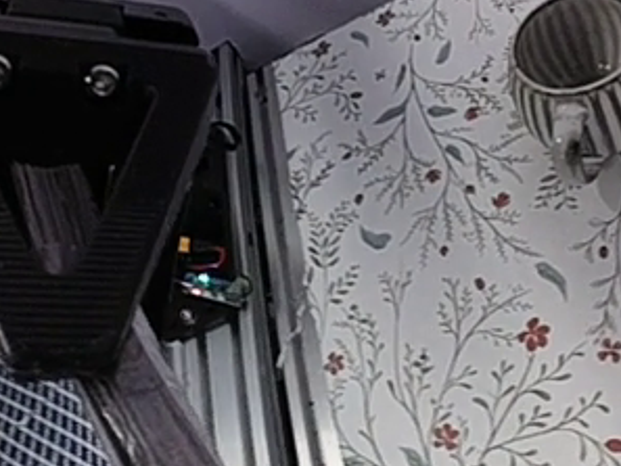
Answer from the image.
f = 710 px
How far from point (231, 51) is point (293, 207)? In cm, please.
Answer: approx. 23.7 cm
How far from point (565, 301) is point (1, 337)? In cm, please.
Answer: approx. 35.7 cm
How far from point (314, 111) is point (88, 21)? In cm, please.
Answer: approx. 44.9 cm
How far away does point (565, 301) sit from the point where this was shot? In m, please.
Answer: approx. 0.391 m
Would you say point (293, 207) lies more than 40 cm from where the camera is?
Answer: yep
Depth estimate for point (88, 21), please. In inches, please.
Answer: approx. 5.6 in
